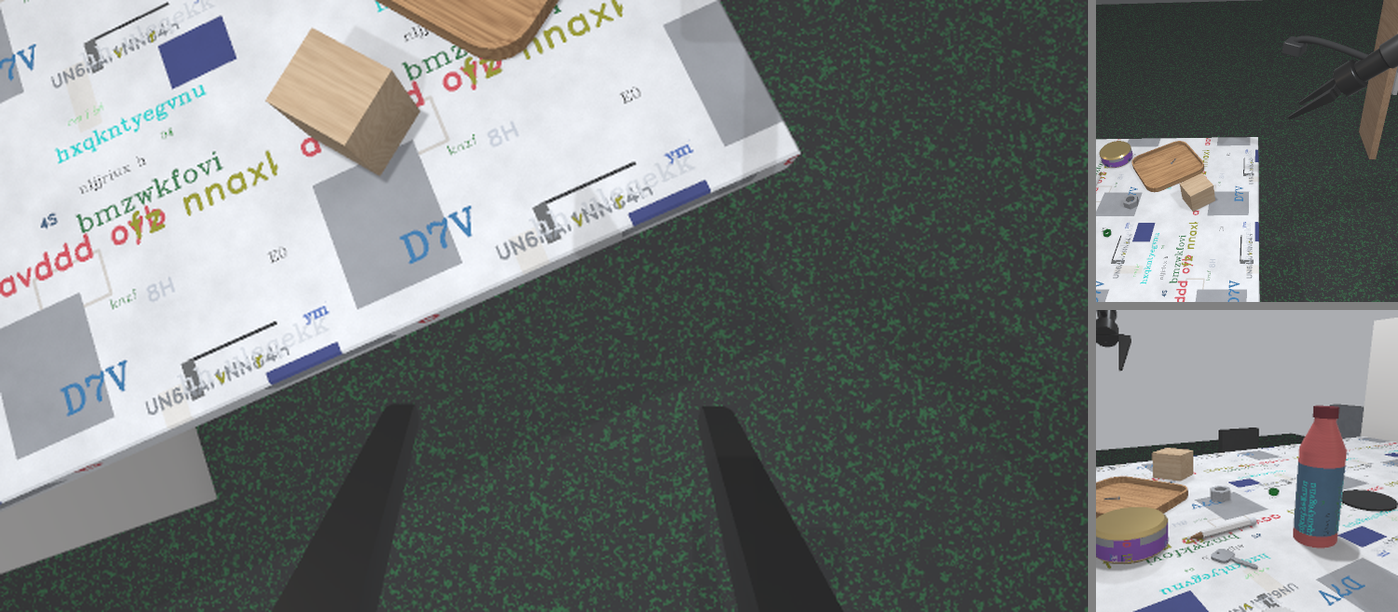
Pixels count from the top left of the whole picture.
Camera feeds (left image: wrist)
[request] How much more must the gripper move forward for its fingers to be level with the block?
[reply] 24 centimetres
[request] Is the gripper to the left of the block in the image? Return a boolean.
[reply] false
